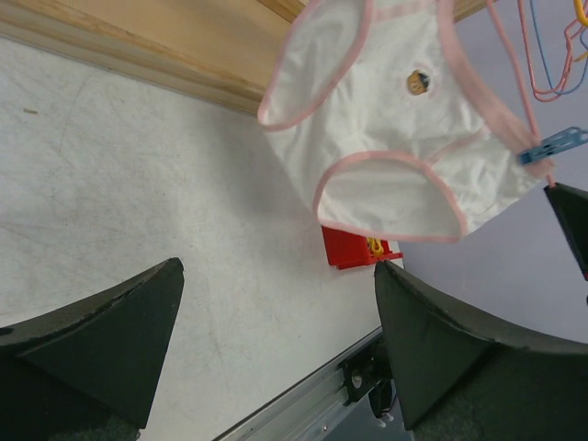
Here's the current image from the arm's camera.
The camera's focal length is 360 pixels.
Q1. How far left or right should I steer the arm to line up with the blue clip at (571, 138)? [m]
A1. Right by 0.243 m

Q2. Along the approach axis only, how far from the fingertips to the blue clip at (571, 138)? [m]
A2. ~0.175 m

